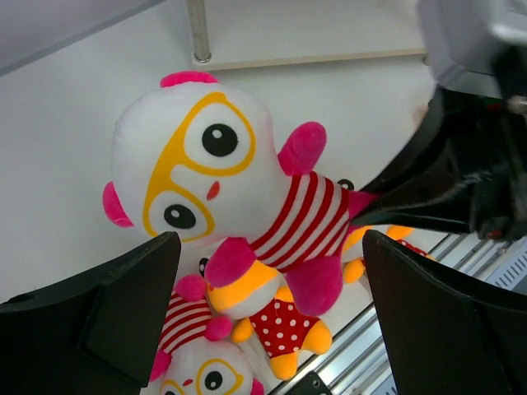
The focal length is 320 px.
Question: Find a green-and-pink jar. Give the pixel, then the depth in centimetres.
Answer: Not visible

